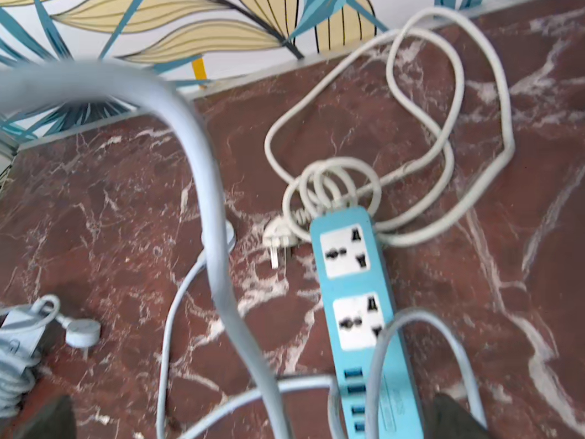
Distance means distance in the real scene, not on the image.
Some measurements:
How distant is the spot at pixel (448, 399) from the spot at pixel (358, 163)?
24.1 cm
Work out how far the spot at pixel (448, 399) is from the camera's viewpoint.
9.5 cm
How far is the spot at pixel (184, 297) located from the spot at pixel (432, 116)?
31.1 cm
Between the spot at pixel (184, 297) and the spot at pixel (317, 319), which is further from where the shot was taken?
the spot at pixel (184, 297)
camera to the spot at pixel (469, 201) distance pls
32.3 cm
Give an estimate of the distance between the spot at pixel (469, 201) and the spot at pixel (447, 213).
2.2 cm
